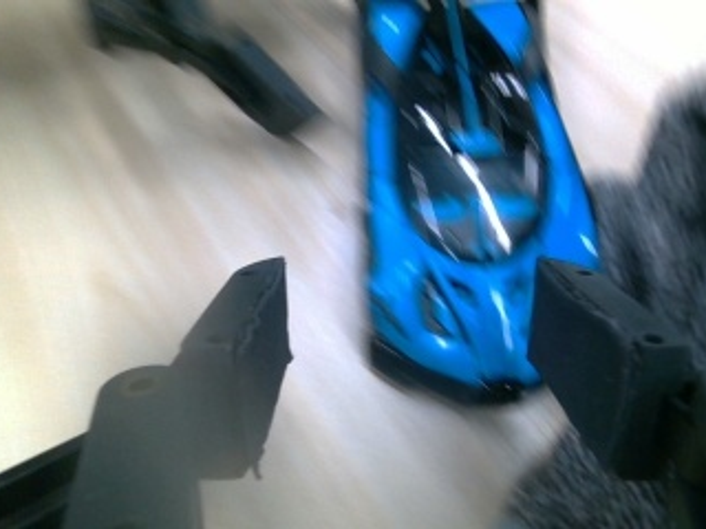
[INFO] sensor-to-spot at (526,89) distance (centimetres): 14.7
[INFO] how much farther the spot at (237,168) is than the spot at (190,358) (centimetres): 11.4
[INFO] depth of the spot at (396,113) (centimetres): 14.9
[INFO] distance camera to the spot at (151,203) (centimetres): 17.7
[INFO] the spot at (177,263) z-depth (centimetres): 16.3
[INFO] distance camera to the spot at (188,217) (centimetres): 17.2
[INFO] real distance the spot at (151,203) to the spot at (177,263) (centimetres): 2.9
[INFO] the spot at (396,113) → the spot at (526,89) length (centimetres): 4.1
